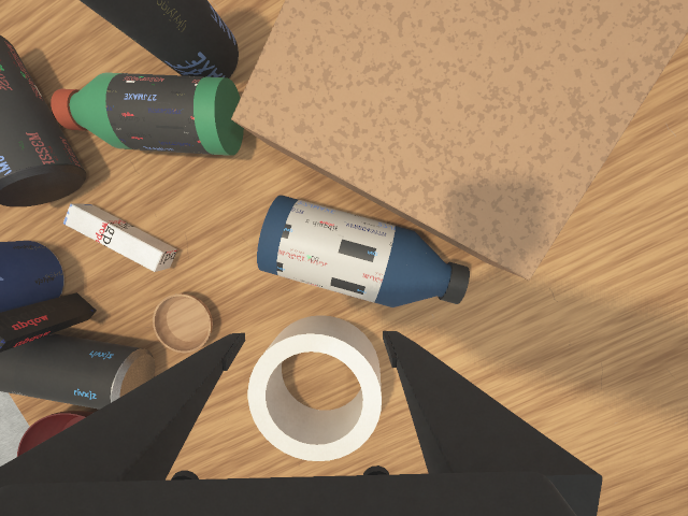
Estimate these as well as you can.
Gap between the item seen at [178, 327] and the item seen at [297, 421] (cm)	5
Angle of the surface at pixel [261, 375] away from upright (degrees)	89
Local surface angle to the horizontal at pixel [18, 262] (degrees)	90
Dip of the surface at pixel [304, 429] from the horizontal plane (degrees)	90
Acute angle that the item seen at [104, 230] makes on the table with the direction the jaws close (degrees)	28
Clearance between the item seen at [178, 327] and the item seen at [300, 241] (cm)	7
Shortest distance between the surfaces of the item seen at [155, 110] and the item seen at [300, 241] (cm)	5
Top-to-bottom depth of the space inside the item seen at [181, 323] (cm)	1
